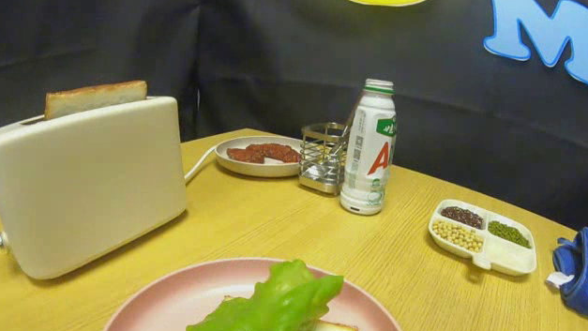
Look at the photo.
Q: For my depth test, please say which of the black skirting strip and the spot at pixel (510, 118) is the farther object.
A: Can't see any black skirting strip
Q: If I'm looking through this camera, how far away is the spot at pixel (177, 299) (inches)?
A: 8.2 inches
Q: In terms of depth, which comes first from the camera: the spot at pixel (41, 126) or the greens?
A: The greens
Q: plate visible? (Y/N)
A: Y
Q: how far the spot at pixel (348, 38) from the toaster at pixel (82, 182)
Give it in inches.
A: 26.8 inches
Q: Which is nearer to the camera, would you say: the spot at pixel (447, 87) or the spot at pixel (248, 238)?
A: The spot at pixel (248, 238)
